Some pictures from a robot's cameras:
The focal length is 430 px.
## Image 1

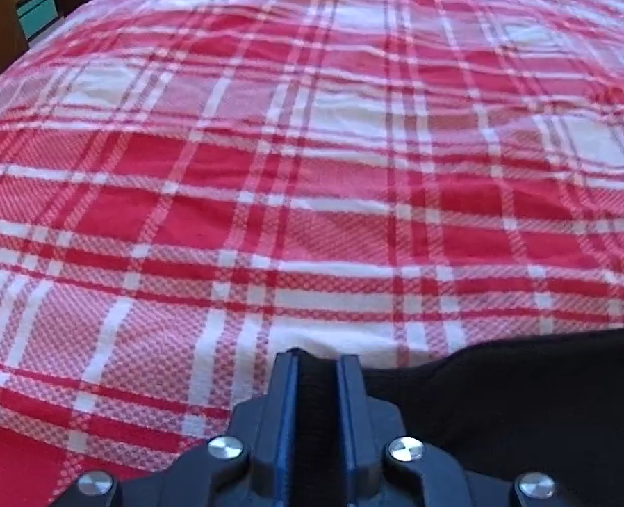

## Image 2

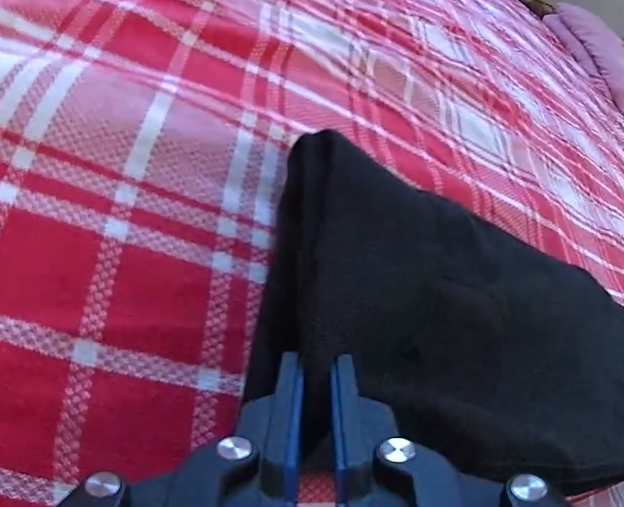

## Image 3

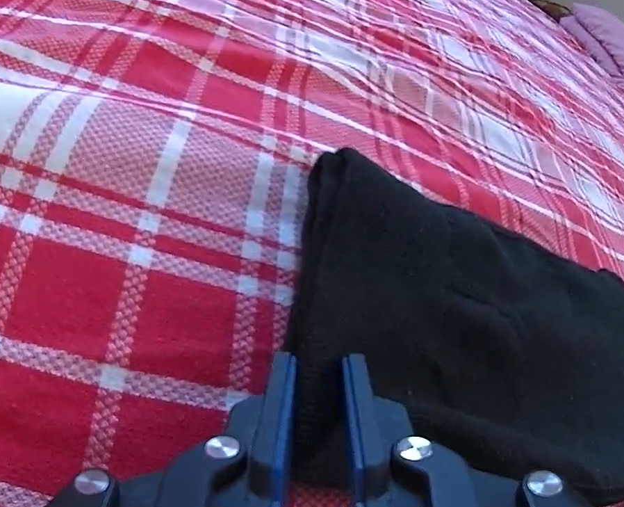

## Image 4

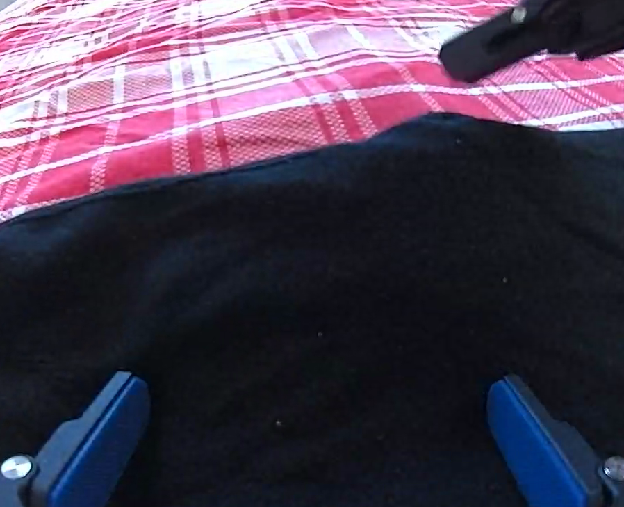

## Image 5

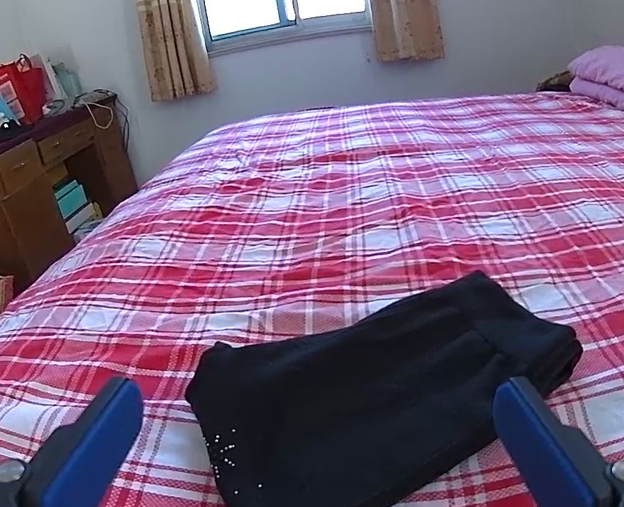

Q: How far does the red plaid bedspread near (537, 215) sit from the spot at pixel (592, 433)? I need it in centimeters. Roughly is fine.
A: About 38cm
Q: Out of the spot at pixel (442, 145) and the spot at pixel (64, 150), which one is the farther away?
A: The spot at pixel (64, 150)
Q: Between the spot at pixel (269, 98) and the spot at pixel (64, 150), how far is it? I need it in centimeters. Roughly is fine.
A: About 118cm
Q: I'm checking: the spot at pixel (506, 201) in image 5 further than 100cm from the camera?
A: No
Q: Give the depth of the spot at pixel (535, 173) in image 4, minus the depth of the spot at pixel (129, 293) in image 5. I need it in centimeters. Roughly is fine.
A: -35cm
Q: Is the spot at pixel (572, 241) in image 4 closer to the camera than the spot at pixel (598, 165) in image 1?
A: Yes
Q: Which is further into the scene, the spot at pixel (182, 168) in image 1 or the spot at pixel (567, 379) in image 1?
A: The spot at pixel (182, 168) in image 1
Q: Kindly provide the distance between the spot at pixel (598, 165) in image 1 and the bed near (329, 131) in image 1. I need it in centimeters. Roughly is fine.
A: About 16cm
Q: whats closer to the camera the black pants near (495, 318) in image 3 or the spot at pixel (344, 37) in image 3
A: The black pants near (495, 318) in image 3
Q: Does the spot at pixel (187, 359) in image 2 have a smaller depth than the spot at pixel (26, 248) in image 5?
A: Yes
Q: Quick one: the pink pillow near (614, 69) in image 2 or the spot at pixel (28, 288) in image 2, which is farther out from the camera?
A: The pink pillow near (614, 69) in image 2
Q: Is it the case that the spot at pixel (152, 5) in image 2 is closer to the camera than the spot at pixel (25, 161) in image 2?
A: No
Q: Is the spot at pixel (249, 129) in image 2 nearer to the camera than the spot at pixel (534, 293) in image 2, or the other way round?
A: The spot at pixel (249, 129) in image 2
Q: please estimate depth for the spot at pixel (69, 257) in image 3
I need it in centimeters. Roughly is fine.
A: About 12cm
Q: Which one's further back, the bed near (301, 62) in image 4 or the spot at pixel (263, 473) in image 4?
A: The bed near (301, 62) in image 4
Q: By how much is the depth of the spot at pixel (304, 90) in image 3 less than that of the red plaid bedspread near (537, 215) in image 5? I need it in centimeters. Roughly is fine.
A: 32cm
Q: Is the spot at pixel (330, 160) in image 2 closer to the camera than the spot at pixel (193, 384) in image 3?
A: No
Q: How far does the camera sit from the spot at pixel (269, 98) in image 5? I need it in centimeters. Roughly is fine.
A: About 232cm
